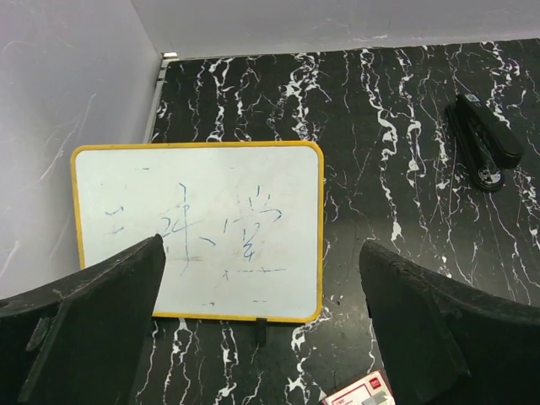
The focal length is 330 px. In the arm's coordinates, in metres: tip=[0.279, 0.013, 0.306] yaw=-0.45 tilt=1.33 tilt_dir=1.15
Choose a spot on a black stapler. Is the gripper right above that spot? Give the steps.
Black stapler: pixel (492, 149)
Where the gripper would land: (282, 320)
Offset right in the picture ≈ 0.277 m
Offset up in the picture ≈ 0.206 m
Picture right, in the arm's axes = (cos(yaw), sin(yaw)) = (cos(-0.45), sin(-0.45)) = (0.900, -0.435)
Picture up, in the arm's axes = (-sin(yaw), cos(yaw)) = (0.435, 0.900)
Move = offset right · picture right + offset up · picture up = 0.277 · (0.900, -0.435) + 0.206 · (0.435, 0.900) = (0.339, 0.065) m
Target = tip + move = (0.279, 0.013) + (0.339, 0.065) = (0.618, 0.078) m
Distance to move = √(0.339² + 0.065²) = 0.345 m
Lined up (within 0.02 m)? 0.345 ≥ 0.02, so no
